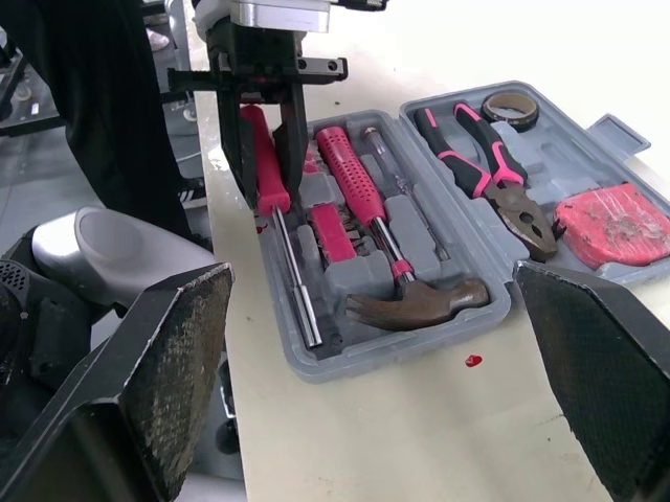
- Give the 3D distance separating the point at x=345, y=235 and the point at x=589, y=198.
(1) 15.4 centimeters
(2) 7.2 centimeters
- 1
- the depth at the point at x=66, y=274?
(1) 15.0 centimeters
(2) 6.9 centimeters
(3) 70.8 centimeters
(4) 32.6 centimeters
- 4
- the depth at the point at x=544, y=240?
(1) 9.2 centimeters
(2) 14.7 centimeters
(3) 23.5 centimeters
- 3
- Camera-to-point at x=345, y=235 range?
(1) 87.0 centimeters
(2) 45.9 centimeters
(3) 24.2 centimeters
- 3
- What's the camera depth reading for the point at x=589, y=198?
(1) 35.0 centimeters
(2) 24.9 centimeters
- 2
